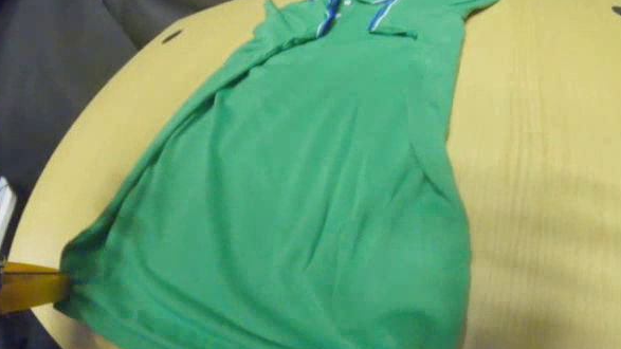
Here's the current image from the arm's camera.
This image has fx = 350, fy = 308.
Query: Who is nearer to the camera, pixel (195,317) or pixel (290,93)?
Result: pixel (195,317)
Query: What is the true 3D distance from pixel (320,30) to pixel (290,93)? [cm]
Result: 11.7
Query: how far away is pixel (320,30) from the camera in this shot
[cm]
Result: 34.7
